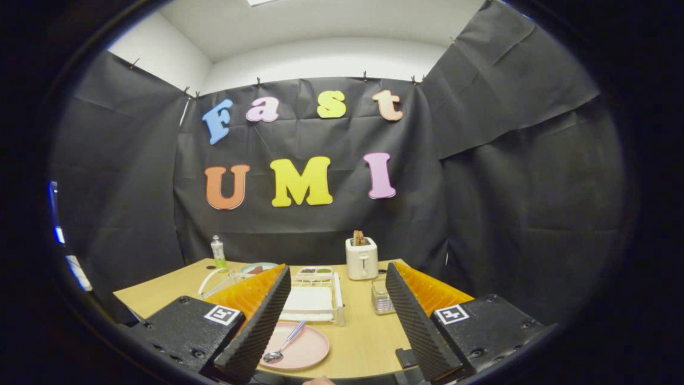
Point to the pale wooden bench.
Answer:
[365,336]

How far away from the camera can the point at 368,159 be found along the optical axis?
114.2cm

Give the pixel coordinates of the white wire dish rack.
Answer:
(310, 303)

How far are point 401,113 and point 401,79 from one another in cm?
45.1

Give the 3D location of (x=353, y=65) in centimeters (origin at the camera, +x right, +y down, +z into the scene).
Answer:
(9.8, -124.6, 131.3)

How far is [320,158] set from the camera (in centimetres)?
111.9

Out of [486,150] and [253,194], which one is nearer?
[486,150]

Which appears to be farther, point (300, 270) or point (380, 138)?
point (380, 138)

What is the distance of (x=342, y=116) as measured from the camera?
1.169 meters

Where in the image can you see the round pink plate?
[305, 349]

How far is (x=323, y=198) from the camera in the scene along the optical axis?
1.094 m

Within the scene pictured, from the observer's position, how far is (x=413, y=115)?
3.892 feet

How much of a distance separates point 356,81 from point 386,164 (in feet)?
2.508

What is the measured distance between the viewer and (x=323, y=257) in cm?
104.4

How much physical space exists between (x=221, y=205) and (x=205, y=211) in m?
0.142

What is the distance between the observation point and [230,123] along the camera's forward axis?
1070 mm

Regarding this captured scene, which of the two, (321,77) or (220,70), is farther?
(220,70)

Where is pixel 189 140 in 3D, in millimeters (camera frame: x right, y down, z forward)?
(-1052, -415, 983)

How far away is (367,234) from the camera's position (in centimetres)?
109.5

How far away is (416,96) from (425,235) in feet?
3.759
